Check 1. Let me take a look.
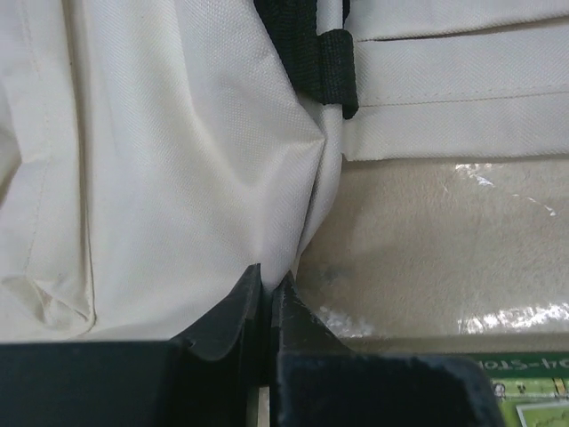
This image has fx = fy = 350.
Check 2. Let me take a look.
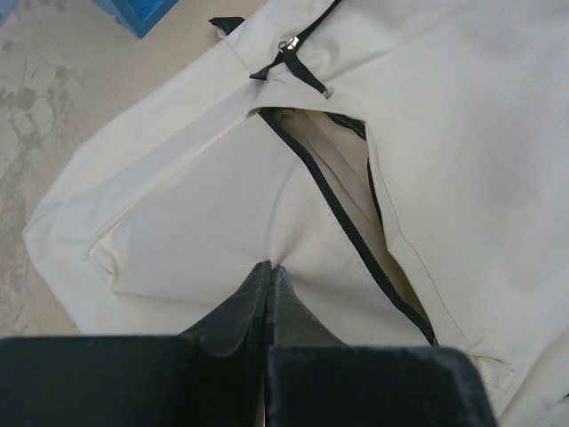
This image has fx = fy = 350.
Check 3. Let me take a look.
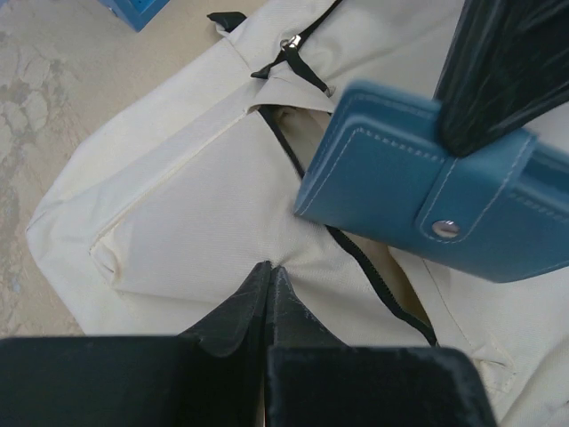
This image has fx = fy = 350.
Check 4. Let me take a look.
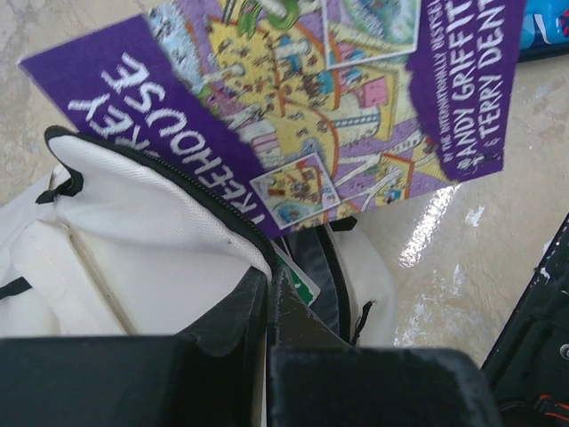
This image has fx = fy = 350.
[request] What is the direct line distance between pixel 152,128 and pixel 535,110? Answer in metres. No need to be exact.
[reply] 0.34
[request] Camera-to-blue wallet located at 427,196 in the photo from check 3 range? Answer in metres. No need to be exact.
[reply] 0.13
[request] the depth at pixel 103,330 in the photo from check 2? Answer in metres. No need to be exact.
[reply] 0.22
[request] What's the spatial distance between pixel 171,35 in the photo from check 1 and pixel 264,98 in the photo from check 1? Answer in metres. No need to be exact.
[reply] 0.06
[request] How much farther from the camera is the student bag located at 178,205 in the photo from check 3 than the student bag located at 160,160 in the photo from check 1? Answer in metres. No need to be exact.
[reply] 0.07
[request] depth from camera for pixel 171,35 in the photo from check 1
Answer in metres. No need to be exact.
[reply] 0.14
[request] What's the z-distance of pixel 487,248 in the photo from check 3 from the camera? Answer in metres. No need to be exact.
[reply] 0.14
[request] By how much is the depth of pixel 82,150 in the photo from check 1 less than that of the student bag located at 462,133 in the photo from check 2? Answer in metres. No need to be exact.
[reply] 0.04
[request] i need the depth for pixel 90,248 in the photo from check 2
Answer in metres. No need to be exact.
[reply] 0.22
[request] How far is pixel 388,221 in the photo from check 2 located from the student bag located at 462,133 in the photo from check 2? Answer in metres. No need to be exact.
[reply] 0.07
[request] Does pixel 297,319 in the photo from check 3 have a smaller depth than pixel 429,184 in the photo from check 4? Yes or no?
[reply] Yes
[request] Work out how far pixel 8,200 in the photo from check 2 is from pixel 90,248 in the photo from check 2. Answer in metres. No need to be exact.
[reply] 0.20
